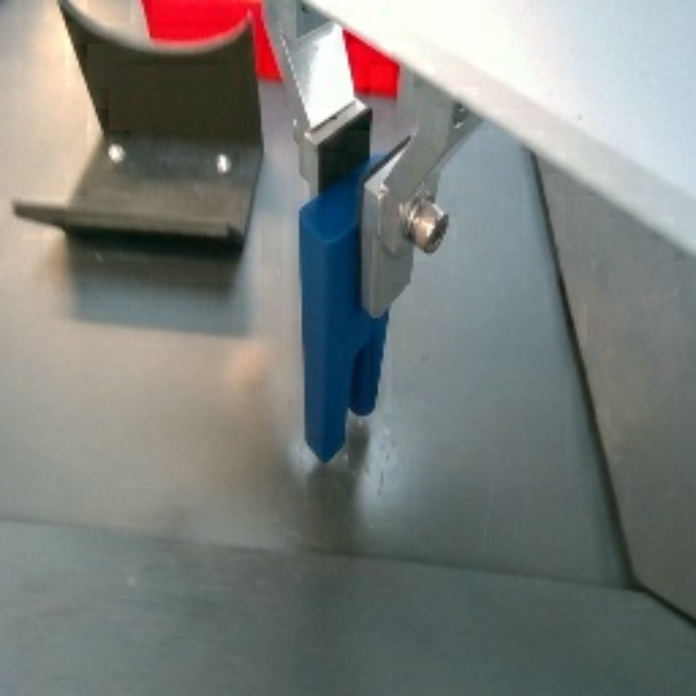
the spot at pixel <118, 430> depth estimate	0.217 m
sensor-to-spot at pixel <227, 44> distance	0.268 m
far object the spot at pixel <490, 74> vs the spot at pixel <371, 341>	the spot at pixel <371, 341>
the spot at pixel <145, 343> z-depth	0.241 m
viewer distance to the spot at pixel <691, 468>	0.185 m
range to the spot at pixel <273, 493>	0.206 m
